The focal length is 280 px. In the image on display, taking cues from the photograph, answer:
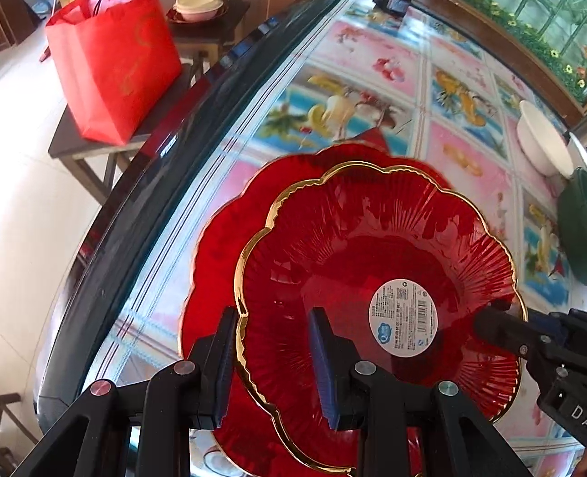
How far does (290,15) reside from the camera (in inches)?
11.01

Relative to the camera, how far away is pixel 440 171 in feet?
0.736

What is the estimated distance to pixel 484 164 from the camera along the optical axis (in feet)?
0.799

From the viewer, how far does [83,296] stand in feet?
0.458

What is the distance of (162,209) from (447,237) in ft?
0.591

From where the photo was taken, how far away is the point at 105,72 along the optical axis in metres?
0.315

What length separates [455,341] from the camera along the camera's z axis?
0.133 meters

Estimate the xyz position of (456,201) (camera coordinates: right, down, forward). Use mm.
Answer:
(99, -23, 149)

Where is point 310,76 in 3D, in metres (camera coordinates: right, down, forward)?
(0.019, -0.156, 0.239)

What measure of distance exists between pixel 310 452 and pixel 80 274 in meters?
0.172

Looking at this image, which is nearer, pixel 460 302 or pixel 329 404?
pixel 329 404

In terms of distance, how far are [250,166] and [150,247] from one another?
8.7cm

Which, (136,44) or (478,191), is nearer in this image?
(478,191)

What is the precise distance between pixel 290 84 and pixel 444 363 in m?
0.247

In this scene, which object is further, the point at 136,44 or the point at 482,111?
the point at 136,44

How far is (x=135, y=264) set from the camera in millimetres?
153

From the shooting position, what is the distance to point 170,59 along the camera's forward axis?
17.54 inches

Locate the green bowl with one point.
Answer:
[586,229]
